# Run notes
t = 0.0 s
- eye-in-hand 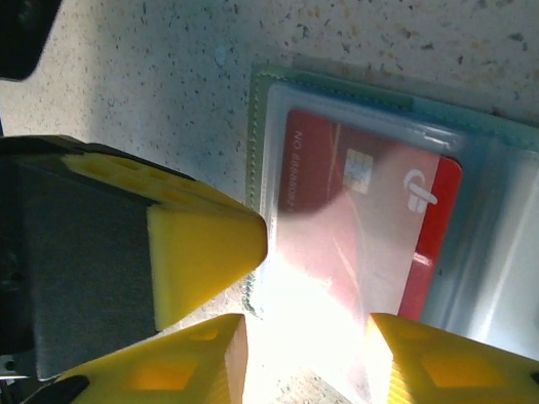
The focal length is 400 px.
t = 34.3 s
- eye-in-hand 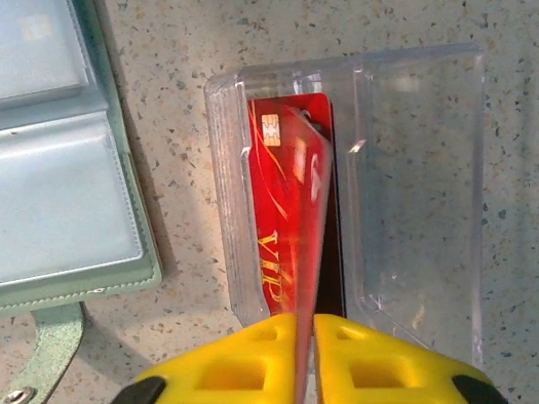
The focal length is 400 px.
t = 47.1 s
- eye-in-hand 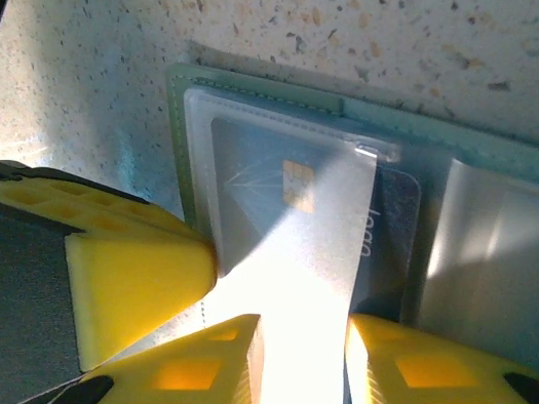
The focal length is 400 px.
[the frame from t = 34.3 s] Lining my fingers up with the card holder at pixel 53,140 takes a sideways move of 9.8 cm left.
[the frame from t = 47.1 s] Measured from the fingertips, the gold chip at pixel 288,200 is 3.1 cm away.
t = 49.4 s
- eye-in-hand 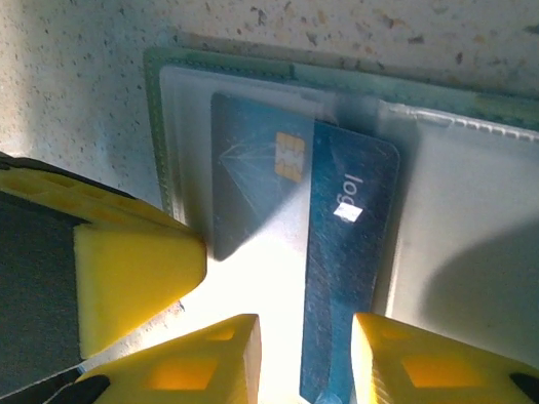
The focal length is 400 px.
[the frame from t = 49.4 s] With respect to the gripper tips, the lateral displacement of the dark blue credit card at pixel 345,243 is 1.0 cm right.
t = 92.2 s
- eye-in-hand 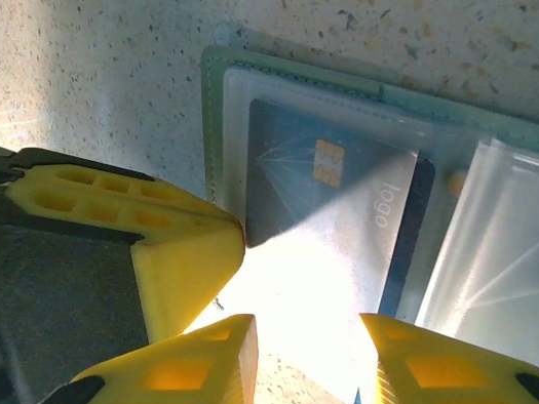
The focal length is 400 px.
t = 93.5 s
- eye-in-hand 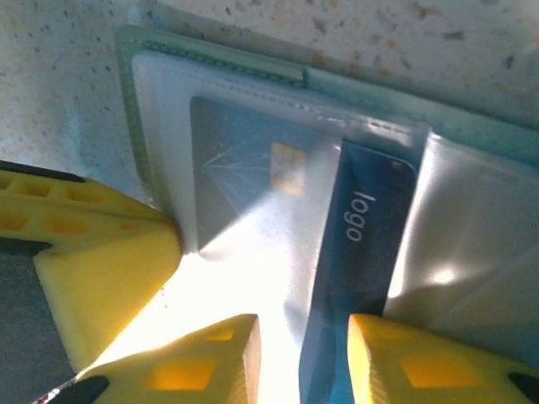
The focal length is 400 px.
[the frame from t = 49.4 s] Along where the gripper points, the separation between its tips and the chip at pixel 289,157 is 2.8 cm.
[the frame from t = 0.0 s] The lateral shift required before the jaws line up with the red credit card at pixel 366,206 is 1.6 cm right.
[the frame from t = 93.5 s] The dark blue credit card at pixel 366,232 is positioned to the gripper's right.
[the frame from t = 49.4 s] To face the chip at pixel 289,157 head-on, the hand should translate 0.4 cm left and 3.3 cm up.
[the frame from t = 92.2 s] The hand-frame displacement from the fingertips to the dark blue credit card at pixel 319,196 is 0.4 cm right, 2.3 cm up and 2.4 cm forward.
